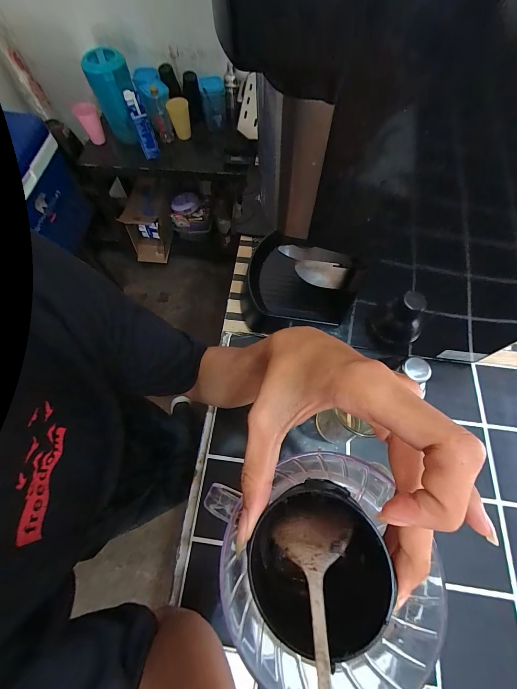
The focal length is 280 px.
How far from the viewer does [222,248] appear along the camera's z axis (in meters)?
1.474

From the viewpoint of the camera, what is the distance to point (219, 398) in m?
0.327

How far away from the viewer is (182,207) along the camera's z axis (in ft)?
4.439

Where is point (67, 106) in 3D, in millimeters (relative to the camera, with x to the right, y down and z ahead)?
(-717, -893, 1064)

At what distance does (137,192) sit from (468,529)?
5.109ft

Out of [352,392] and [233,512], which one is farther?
[233,512]

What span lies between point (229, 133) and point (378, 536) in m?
1.377

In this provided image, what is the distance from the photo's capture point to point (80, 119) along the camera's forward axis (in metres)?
1.043

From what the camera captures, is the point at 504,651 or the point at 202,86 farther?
the point at 202,86

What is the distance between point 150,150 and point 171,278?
2.133ft

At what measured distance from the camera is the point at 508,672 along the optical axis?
31.4 cm

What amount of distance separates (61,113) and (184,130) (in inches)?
18.59

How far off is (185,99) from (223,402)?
1219 mm

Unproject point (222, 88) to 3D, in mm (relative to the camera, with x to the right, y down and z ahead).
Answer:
(-129, -930, 1031)

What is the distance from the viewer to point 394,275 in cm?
54.9

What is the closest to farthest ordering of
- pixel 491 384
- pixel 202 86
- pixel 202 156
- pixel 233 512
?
pixel 233 512 < pixel 491 384 < pixel 202 86 < pixel 202 156

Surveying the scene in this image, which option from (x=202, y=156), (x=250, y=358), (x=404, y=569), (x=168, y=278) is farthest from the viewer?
(x=168, y=278)

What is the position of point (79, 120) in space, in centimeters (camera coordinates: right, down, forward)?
(-66.1, -82.7, 104.7)

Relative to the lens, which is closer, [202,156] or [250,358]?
[250,358]

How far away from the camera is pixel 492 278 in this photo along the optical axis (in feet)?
1.556

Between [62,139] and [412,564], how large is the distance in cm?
147.2

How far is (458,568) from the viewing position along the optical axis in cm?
35.3

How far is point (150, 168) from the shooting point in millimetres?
1117
